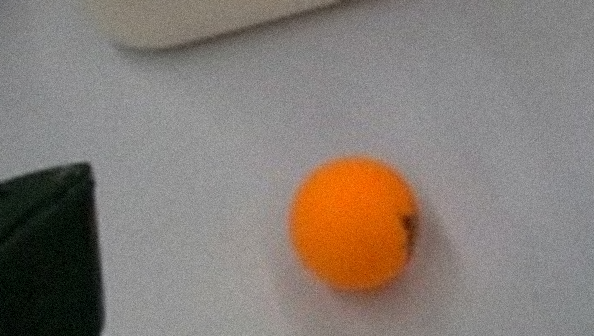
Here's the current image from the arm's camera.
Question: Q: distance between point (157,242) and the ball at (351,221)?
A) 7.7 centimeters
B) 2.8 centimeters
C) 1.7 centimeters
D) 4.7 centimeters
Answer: A

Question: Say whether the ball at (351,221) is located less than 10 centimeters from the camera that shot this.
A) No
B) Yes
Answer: A

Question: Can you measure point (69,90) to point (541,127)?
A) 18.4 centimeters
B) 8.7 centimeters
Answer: A

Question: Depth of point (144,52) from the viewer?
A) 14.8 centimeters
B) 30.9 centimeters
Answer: B

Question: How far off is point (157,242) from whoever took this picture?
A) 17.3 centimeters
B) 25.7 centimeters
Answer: B

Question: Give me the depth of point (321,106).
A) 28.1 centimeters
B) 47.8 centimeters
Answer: A

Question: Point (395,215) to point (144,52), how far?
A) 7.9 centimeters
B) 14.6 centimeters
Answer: B

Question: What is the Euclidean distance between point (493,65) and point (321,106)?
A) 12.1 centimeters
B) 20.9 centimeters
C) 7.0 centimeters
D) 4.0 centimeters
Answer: C

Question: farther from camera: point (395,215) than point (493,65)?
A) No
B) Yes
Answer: A

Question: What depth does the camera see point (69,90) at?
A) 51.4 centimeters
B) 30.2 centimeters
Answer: B

